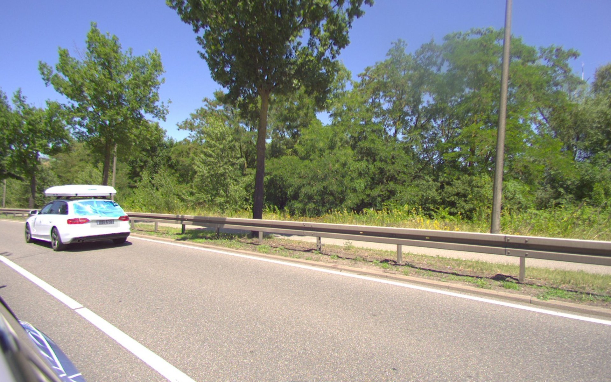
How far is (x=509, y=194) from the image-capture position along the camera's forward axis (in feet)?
50.6

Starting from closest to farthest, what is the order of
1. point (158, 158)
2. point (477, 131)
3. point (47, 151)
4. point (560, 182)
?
point (477, 131)
point (560, 182)
point (47, 151)
point (158, 158)

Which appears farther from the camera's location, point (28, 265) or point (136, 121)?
point (136, 121)

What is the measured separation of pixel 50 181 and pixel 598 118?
51457 mm

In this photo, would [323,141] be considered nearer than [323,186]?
No

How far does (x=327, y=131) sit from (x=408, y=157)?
546 cm

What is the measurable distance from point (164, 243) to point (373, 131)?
15582 mm

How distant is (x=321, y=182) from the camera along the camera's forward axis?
18075 mm

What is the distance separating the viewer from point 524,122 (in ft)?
52.0

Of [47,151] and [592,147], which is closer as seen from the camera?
[592,147]

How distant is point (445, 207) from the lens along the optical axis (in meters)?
16.9

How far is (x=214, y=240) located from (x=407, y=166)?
1549cm

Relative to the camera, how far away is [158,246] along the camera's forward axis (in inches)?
361

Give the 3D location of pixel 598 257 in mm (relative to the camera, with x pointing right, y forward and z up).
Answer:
(3825, 4076, -836)

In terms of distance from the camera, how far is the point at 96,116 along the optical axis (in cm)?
1704

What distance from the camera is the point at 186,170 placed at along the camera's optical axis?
35166 millimetres

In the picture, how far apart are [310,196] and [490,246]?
50.9 ft

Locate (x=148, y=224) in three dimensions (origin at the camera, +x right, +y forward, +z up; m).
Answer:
(-4.14, 8.63, -0.93)

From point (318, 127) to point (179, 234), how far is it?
1284cm

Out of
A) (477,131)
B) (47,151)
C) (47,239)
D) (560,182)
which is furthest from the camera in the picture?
(47,151)

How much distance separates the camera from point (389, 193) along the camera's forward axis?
1873 cm

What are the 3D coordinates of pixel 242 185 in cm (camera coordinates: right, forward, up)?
(-478, 2612, 38)

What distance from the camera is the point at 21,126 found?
23398mm
